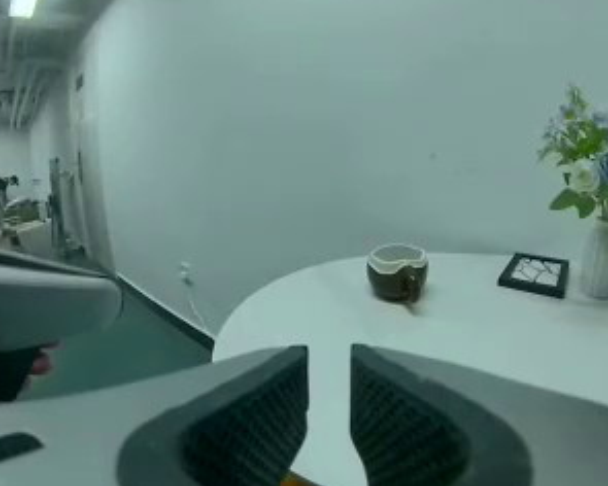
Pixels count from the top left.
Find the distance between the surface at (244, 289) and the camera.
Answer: 50.5 inches.
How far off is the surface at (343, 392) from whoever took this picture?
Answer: 12.5 inches.
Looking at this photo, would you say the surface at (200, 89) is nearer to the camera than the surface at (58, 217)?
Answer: Yes.
